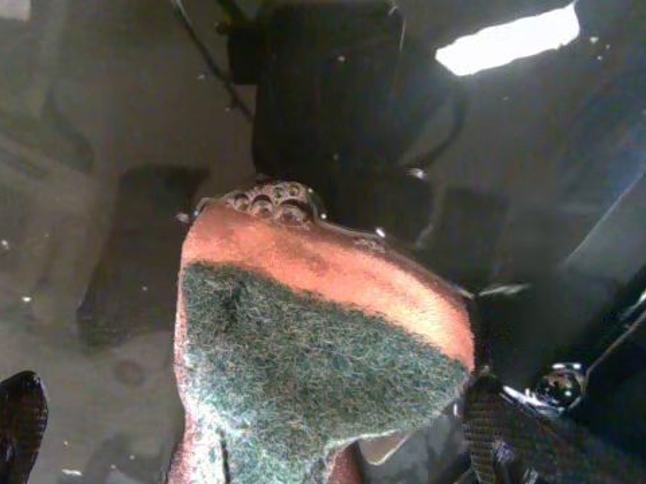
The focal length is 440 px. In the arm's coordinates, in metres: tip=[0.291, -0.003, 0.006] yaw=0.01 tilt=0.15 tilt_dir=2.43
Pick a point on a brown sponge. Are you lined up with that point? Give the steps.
Brown sponge: at (316, 351)
Spot straight below the gripper: (253, 397)
Offset right in the image ~ 0.012 m
Offset up in the image ~ 0.020 m
Image right, in the arm's axes = (cos(yaw), sin(yaw)) = (cos(0.01), sin(0.01)) = (1.000, 0.010)
Image up, in the arm's axes = (-sin(yaw), cos(yaw)) = (-0.010, 1.000)
Move = offset right * image right + offset up * image up = 0.012 * (1.000, 0.010) + 0.020 * (-0.010, 1.000) = (0.012, 0.020) m
Target = tip + move = (0.291, -0.003) + (0.012, 0.020) = (0.303, 0.017) m
Distance to move = sqrt(0.012**2 + 0.020**2) = 0.023 m
Lined up (within 0.02 m)? 0.023 >= 0.02, so no
